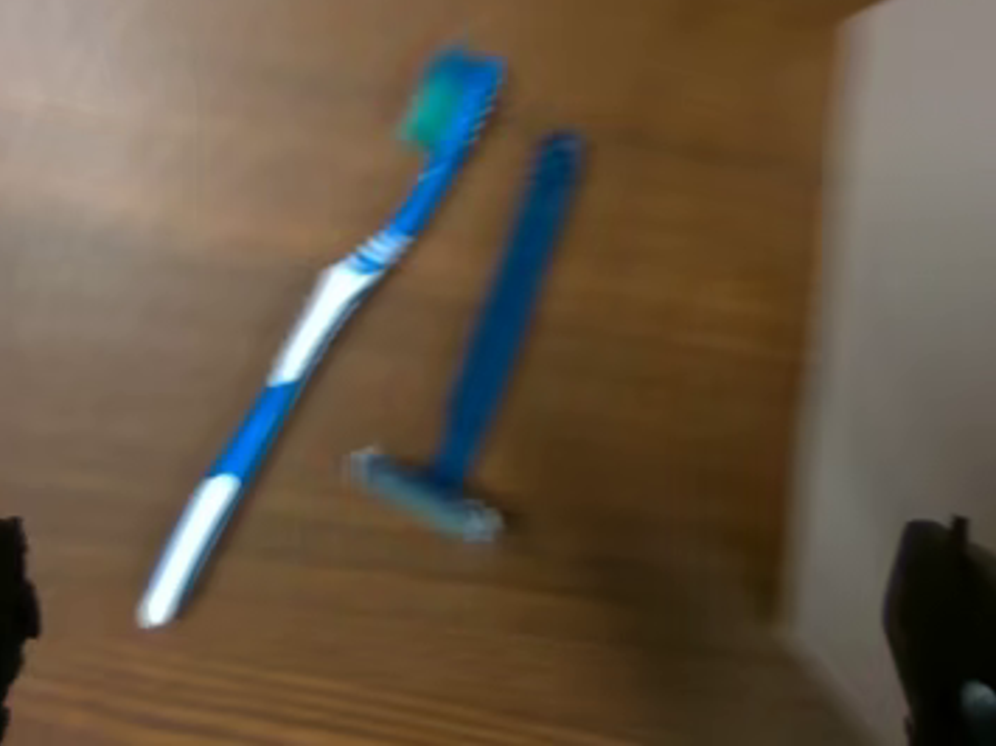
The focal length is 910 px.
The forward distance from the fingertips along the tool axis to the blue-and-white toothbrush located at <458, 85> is 177 mm.
